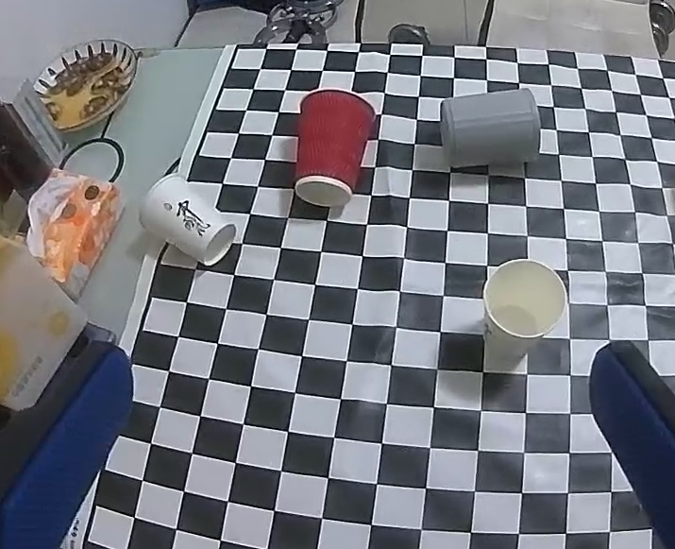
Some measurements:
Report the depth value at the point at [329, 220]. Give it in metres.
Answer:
around 0.660m
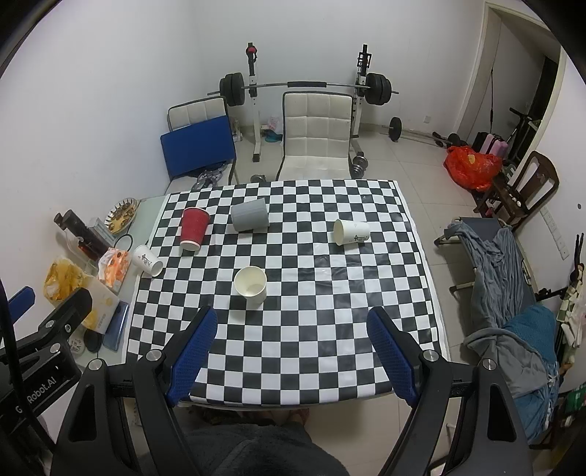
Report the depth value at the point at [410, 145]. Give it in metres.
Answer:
around 2.512m
